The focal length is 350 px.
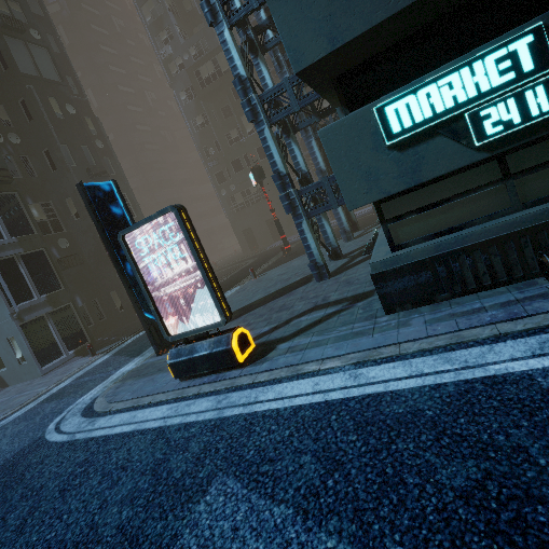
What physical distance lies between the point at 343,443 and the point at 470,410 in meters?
1.30

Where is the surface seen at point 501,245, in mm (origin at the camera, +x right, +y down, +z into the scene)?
(3503, -467, 5442)

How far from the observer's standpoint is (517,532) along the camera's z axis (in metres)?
2.35

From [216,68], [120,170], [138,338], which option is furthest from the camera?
[216,68]

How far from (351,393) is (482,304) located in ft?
8.24

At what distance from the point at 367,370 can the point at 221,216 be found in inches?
2420

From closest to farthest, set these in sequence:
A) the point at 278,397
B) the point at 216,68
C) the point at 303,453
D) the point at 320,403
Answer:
1. the point at 303,453
2. the point at 320,403
3. the point at 278,397
4. the point at 216,68

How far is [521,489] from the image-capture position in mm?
2597

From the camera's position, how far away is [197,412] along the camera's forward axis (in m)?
5.81

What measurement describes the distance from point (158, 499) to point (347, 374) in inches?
112

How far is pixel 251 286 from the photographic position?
15459 millimetres

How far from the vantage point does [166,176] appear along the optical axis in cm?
5287

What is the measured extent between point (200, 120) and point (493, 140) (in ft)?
115

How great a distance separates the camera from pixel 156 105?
56.4m

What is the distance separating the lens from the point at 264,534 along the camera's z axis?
10.1ft

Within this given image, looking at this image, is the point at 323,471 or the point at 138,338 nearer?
the point at 323,471

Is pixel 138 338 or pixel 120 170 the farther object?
pixel 120 170

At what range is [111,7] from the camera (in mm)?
52103

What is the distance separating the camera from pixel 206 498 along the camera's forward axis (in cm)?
378

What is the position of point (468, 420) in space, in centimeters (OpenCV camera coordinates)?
(183, 137, 339)

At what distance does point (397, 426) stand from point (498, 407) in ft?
3.13

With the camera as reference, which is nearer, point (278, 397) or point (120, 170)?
point (278, 397)

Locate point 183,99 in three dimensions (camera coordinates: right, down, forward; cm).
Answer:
(-959, -1845, 3527)
